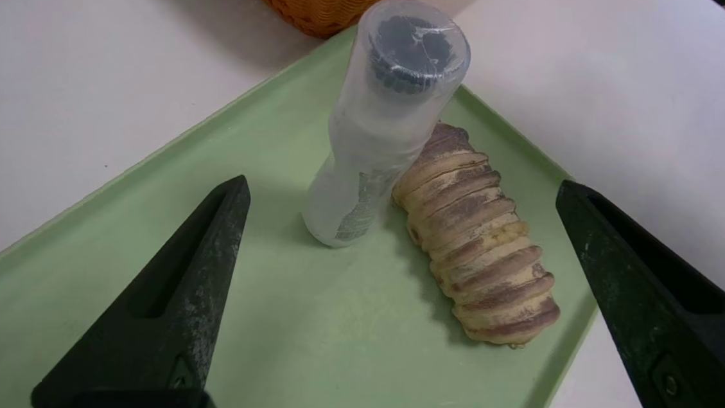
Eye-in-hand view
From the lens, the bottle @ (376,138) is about 15.2 centimetres away.
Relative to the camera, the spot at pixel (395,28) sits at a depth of 13.3 centimetres.
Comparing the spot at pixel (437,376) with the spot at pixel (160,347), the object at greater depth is the spot at pixel (437,376).
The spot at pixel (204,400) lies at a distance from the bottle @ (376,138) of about 10.8 centimetres.
